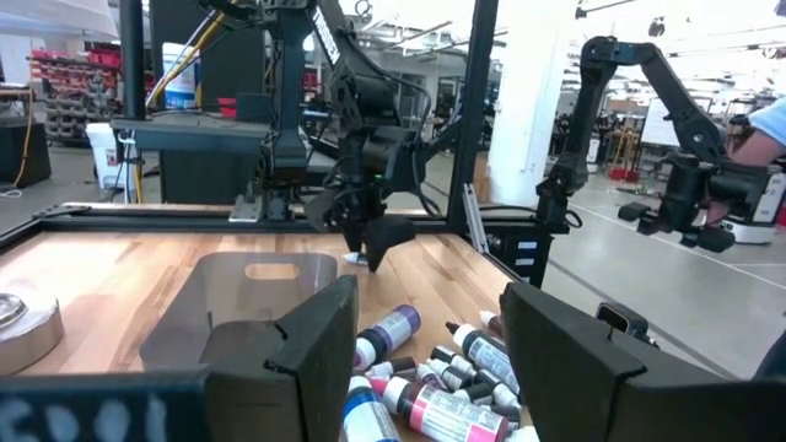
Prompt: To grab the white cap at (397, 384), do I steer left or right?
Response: The white cap at (397, 384)? left.

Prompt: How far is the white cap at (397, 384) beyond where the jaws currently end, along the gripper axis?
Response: The white cap at (397, 384) is 0.165 meters ahead.

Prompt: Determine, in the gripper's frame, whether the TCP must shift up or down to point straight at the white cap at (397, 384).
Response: Move down.

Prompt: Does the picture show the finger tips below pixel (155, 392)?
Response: No.

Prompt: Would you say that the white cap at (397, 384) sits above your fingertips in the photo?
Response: No.

